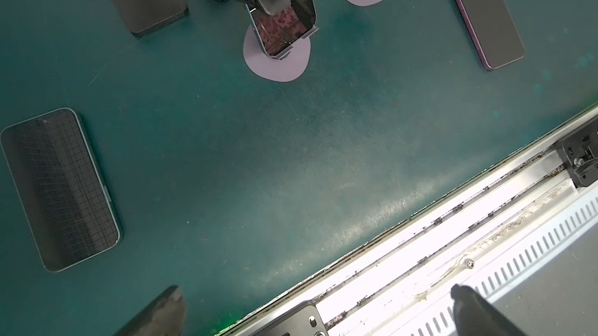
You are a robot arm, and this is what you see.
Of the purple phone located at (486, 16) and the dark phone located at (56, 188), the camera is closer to the dark phone.
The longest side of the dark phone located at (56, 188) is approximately 5.8 in.
